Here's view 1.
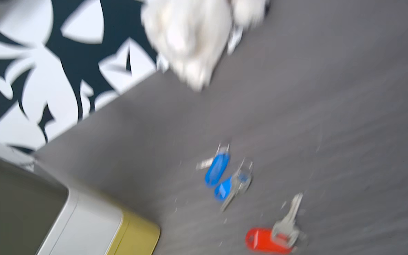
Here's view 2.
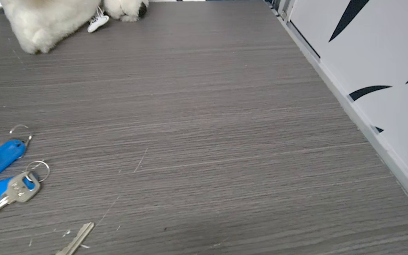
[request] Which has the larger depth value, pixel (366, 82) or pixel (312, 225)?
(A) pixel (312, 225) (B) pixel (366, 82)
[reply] B
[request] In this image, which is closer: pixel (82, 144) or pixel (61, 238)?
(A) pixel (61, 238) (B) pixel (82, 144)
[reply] A
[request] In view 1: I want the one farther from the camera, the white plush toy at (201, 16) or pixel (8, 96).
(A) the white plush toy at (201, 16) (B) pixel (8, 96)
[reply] B
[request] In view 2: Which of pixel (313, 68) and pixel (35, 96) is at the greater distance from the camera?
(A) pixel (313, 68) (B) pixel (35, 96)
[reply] A
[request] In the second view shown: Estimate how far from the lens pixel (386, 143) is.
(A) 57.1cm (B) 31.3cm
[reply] B
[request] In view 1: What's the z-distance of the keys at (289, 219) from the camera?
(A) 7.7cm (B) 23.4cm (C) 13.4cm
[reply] B
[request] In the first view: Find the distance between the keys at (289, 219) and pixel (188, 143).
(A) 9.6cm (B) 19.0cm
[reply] B
